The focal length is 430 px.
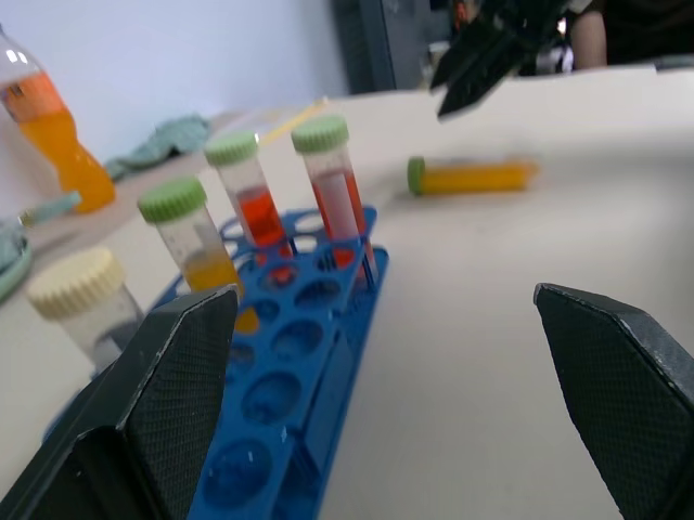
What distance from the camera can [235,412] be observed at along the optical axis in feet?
0.589

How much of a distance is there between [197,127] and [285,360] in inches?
26.95

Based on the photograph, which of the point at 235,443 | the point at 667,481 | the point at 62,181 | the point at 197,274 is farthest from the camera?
the point at 62,181

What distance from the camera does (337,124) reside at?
25.1cm

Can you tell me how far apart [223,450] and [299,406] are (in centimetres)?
3.3

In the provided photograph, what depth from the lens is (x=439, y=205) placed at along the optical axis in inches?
14.90

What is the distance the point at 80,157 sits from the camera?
0.579 metres

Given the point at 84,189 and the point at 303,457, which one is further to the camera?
the point at 84,189

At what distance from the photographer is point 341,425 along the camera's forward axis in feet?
0.696

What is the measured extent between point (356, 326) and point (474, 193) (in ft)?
0.605

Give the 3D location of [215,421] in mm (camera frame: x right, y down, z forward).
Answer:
(-26, 32, 84)

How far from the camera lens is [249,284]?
26.5 centimetres

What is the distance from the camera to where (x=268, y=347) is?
0.687 feet

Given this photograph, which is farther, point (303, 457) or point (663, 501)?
point (303, 457)

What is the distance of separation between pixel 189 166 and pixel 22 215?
248 mm

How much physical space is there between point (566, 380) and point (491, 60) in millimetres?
329

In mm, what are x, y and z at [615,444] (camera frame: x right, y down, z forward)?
(46, 32, 72)

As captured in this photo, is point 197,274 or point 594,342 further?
point 197,274

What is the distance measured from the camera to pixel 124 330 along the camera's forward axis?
17.7 cm

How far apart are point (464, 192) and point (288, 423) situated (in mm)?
282

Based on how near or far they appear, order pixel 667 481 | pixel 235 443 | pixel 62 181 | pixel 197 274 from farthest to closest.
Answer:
pixel 62 181, pixel 197 274, pixel 235 443, pixel 667 481

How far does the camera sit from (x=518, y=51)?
33.2cm

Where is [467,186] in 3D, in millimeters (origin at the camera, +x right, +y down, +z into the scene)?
(107, -65, 380)
